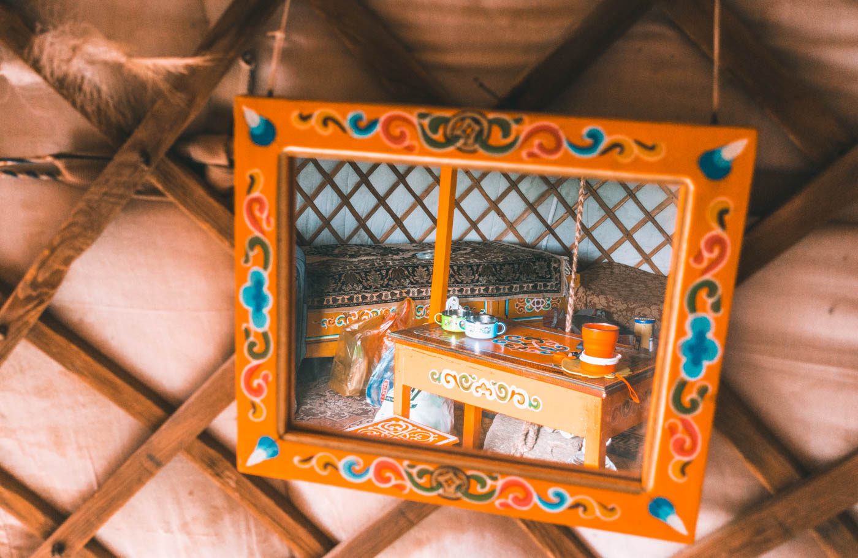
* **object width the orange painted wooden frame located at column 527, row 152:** 18.5 in
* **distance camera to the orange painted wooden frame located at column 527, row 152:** 25.6 in
